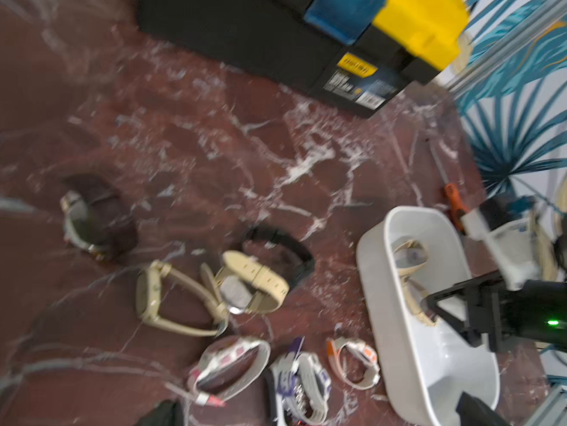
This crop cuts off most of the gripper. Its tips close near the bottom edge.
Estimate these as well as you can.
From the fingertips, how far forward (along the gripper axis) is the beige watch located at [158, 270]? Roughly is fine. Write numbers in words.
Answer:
five inches
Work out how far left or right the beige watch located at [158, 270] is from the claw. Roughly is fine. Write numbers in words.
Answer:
left: five inches
